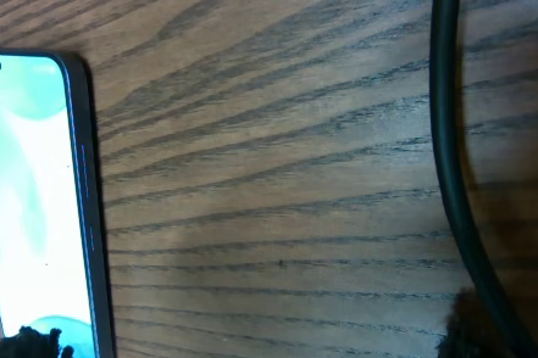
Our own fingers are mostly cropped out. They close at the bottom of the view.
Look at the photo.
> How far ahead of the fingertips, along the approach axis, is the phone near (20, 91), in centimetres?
6.9 centimetres more.
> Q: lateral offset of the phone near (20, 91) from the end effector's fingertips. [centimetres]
That's 8.1 centimetres left.
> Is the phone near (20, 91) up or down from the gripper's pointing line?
The gripper should go up.
